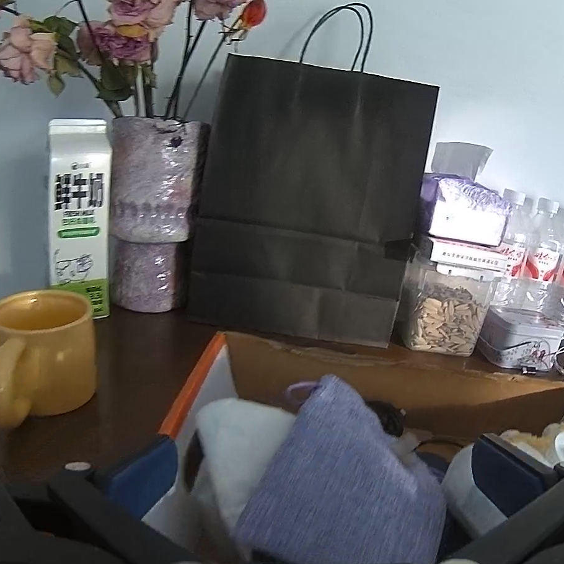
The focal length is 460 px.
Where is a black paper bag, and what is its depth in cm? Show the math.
Pixel: (317, 209)
Endpoints: (200, 184), (415, 220)
Apparent size = sqrt((415 - 200)**2 + (220 - 184)**2) = 218 px
Actual size ~ 25.4 cm
Depth = focal length * actual size / apparent size = 460 * 25.4 / 218 = 53.6 cm
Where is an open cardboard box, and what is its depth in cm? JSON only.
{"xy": [391, 373], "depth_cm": 37.4}
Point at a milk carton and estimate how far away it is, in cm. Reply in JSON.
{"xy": [78, 215], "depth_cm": 45.1}
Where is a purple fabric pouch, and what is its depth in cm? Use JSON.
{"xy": [348, 481], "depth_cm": 22.4}
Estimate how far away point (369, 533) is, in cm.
20.4
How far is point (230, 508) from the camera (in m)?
0.21
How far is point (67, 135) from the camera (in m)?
0.42
